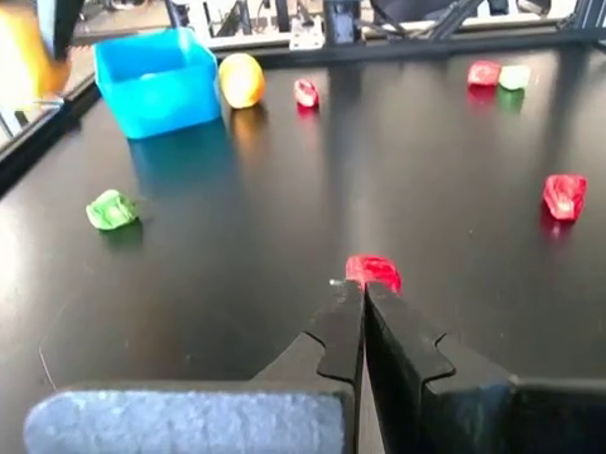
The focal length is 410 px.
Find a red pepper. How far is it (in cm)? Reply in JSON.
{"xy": [566, 187], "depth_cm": 28.6}
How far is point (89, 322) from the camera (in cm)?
24.6
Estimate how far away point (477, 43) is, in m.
0.576
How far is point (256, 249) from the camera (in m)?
0.287
